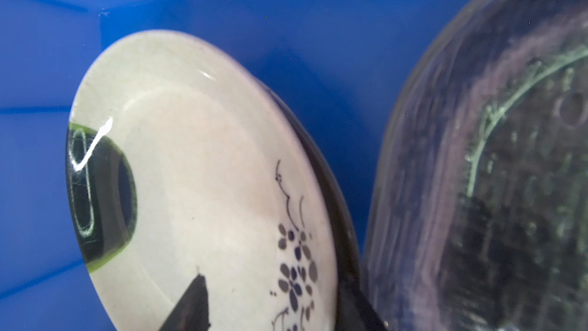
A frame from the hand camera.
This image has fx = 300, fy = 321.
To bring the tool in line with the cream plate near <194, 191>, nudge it left.
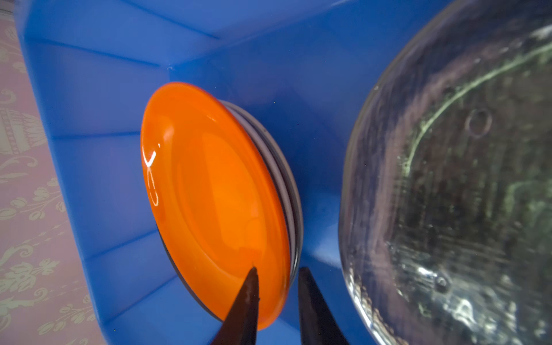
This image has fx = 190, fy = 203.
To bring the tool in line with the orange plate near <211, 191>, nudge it left.
